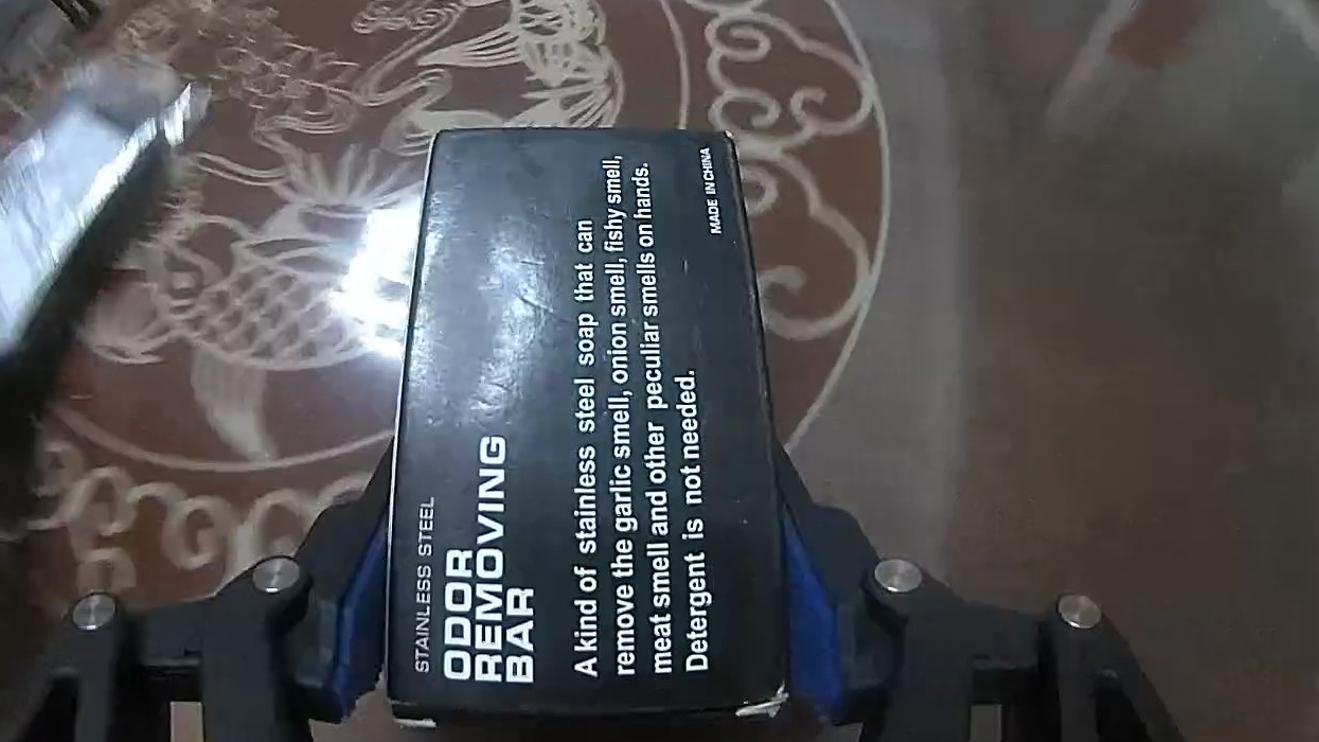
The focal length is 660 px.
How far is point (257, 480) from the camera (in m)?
0.131
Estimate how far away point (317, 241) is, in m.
0.157
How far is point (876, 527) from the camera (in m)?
0.120
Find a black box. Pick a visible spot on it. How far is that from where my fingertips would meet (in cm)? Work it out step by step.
Where the fingertips would meet: at (583, 463), depth ≈ 12.9 cm
Black box: at (584, 545), depth ≈ 8.7 cm
Forward = object depth - fingertip depth = 8.7 - 12.9 = -4.2 cm
Right of the fingertips ≈ 0.0 cm
Down from the fingertips ≈ 0.0 cm
Distance = √(forward² + right² + down²) = √((-4.2)² + 0.0² + 0.0²) = 4.2 cm
